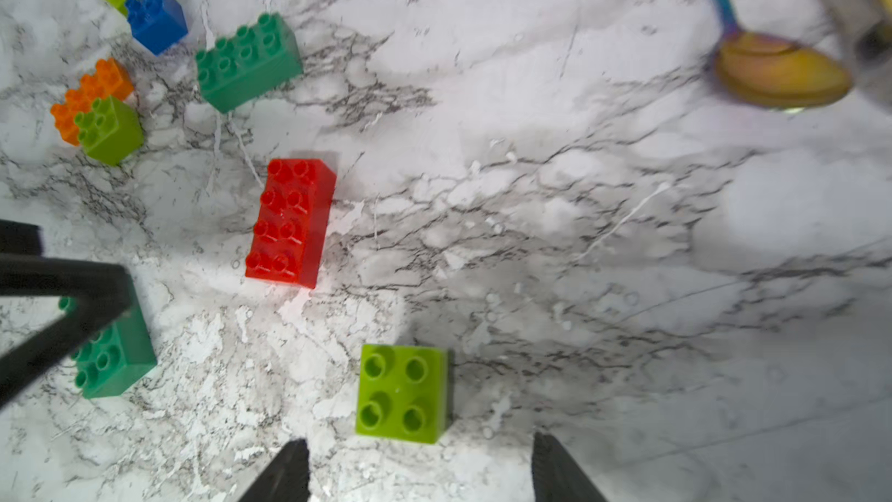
### How far would the fingers have to move in a straight line to touch the lime brick at pixel column 401, row 391? A rough figure will do.
~4 cm

